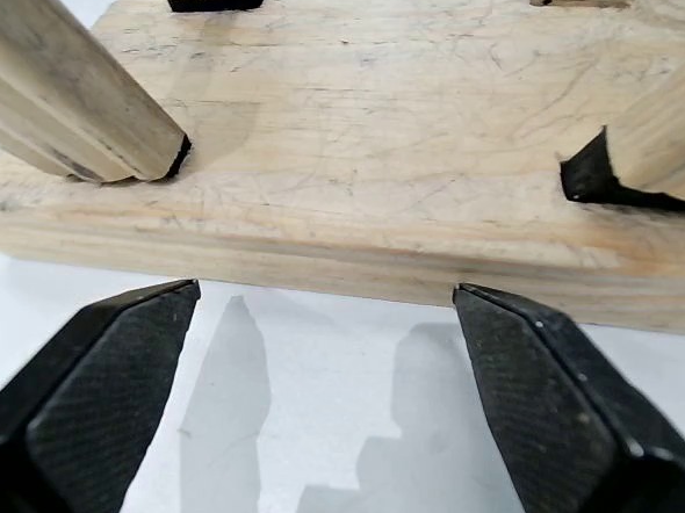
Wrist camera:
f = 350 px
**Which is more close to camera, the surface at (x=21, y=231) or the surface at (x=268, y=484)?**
That would be the surface at (x=268, y=484).

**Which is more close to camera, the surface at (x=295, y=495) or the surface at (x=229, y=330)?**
That would be the surface at (x=295, y=495).

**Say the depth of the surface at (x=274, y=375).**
It's roughly 4 inches from the lens.

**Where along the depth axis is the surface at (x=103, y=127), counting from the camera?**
Roughly 4 inches.

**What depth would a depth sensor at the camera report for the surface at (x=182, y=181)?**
4 inches from the camera.

